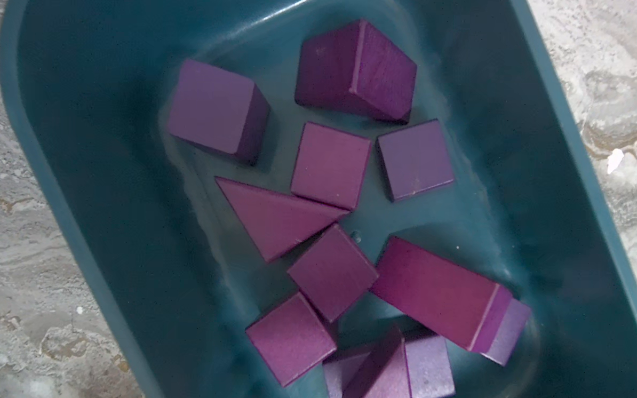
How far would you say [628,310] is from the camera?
10.6 cm

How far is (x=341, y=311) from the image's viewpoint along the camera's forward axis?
0.148 metres

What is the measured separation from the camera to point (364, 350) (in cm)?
16.4

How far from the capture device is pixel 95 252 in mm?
125

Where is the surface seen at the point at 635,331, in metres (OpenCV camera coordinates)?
(0.111, 0.043, 0.106)

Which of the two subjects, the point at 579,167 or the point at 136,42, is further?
the point at 136,42

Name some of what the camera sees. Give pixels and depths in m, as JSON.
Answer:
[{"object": "storage bin", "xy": [94, 78], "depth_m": 0.157}, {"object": "gathered purple bricks", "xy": [330, 165], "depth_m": 0.152}]

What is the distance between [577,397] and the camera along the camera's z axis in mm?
135

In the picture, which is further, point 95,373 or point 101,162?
point 95,373

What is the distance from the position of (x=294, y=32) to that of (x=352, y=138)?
0.222ft

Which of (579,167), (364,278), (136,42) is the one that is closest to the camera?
(579,167)

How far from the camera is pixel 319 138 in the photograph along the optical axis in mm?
154

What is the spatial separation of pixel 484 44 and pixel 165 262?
0.149 meters

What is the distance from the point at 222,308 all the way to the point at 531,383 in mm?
157

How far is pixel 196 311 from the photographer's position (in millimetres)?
158

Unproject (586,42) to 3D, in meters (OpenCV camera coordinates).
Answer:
(0.139, -0.076, 0.174)

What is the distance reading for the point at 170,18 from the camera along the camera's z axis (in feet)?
0.561
